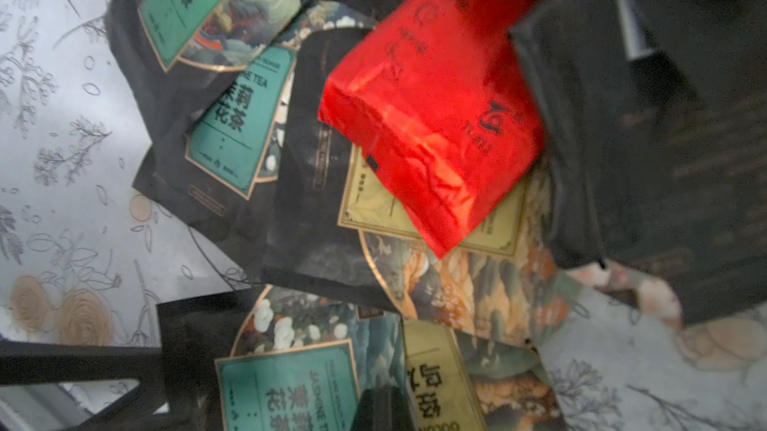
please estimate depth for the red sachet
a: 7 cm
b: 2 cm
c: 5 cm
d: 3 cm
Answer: a
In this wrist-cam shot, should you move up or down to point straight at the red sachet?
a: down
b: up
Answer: b
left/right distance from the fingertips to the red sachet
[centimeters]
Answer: Right: 1 cm.
